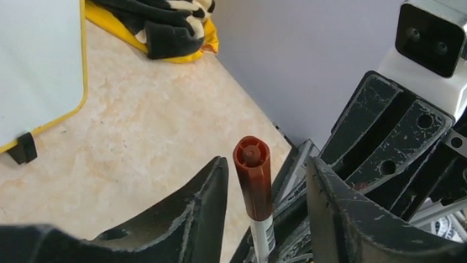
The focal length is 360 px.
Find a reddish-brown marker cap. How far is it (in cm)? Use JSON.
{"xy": [250, 155], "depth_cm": 12.3}
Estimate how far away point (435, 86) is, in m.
0.218
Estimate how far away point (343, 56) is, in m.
0.761
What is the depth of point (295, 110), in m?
0.849
